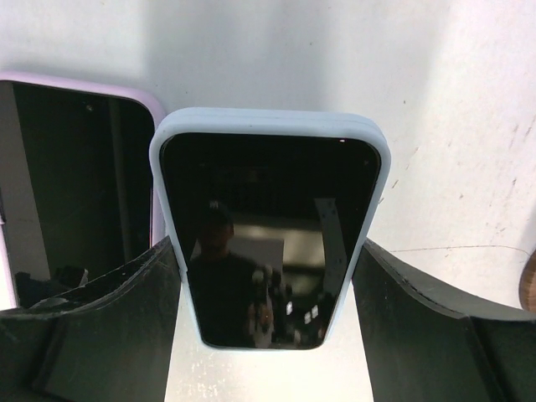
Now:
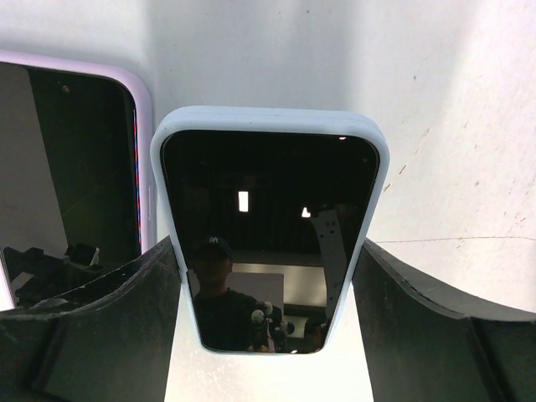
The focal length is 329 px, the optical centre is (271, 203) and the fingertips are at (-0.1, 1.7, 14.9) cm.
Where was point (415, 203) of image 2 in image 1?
[407, 215]
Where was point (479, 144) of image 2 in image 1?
[462, 161]
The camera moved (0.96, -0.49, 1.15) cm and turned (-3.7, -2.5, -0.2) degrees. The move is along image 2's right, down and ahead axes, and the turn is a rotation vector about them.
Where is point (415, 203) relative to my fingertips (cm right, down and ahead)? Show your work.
In image 1: (407, 215)
Lens distortion: small
Corrected for the turn = (407, 215) rotated by (3.7, 2.5, 0.2) degrees = (424, 194)
Disparity in x = 424 - 415 = 9 px, too small to triangulate
Depth by eye ≈ 16.4 cm
Right of the camera = (x - centre x) · depth / focal length = (415 - 271) · 16.4 / 329 = 7.2 cm
Down from the camera = (y - centre y) · depth / focal length = (203 - 203) · 16.4 / 329 = 0.0 cm
From the fingertips = (right, down, depth) - fingertips = (7.2, 0.0, 16.4) - (-0.1, 1.7, 14.9) = (7.3, -1.7, 1.5) cm
Between the fingers? no
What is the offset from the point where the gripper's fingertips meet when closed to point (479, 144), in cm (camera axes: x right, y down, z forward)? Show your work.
In image 1: (462, 161)
Lens distortion: small
Corrected for the turn = (462, 161) rotated by (3.7, 2.5, 0.2) degrees = (484, 138)
Disparity in y = 138 - 144 = -6 px, too small to triangulate
Depth by eye ≈ 15.1 cm
Right of the camera ≈ 9.7 cm
Down from the camera ≈ -2.7 cm
From the fingertips = (right, down, depth) - fingertips = (9.7, -2.7, 15.1) - (-0.1, 1.7, 14.9) = (9.8, -4.4, 0.2) cm
Between the fingers? no
